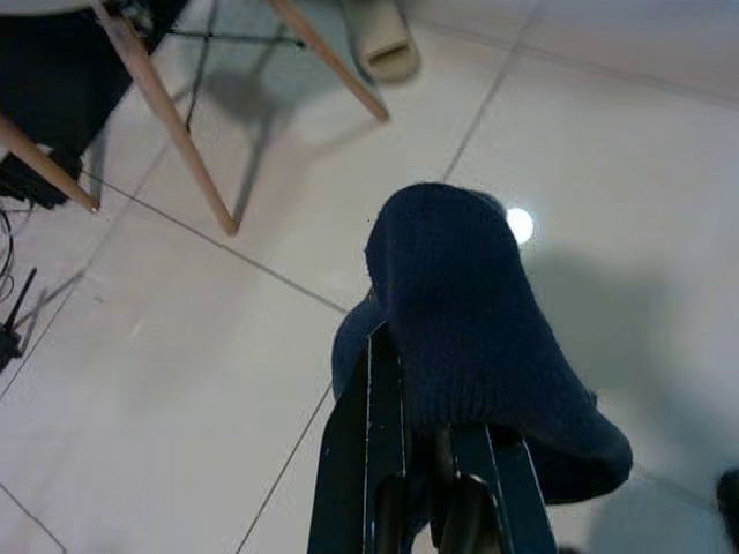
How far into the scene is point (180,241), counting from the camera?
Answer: 93.2 centimetres
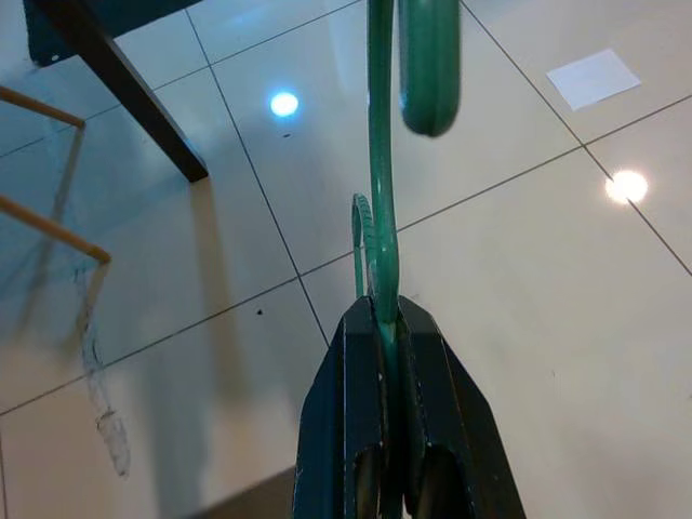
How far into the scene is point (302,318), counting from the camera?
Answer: 74.6 centimetres
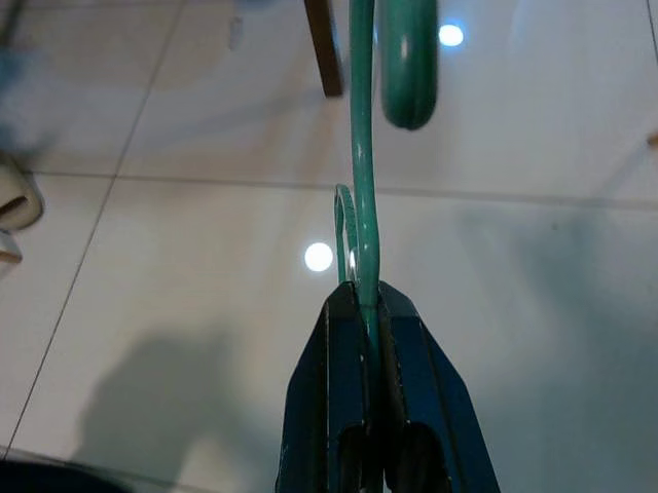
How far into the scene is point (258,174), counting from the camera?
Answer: 88.2 centimetres
